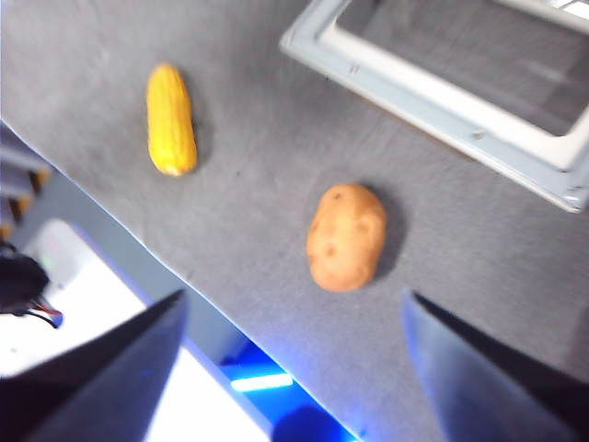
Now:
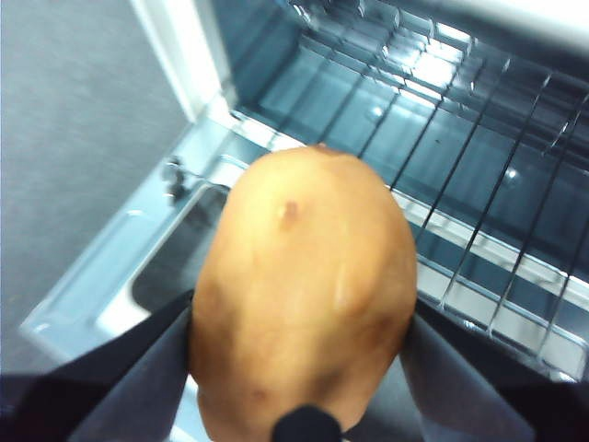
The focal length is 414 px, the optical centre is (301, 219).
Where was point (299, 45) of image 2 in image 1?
out of view
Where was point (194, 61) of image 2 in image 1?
out of view
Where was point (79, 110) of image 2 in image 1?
out of view
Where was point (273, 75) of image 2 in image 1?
out of view
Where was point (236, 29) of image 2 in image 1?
out of view
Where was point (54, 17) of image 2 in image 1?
out of view
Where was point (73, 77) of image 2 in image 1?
out of view
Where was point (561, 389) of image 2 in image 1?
on the gripper
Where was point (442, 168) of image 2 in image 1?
out of view
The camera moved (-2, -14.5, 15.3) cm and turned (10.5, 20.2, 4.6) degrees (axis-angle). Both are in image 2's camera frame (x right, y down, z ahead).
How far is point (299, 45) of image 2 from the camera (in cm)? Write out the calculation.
Same point in image 1: out of view, so can't triangulate
Depth by eye ≈ 30.7 cm
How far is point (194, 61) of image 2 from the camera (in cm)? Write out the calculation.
Same point in image 1: out of view, so can't triangulate
Depth by eye ≈ 22.6 cm
